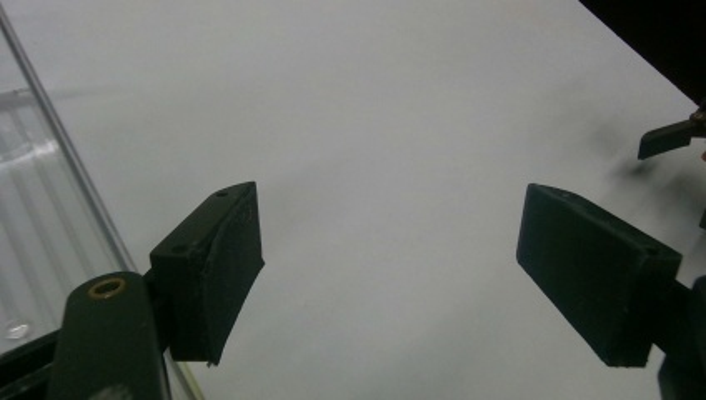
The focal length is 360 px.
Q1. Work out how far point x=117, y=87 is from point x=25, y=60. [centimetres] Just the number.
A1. 5.1

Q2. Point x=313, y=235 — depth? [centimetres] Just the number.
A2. 21.6

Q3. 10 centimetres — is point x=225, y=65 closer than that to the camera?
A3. No

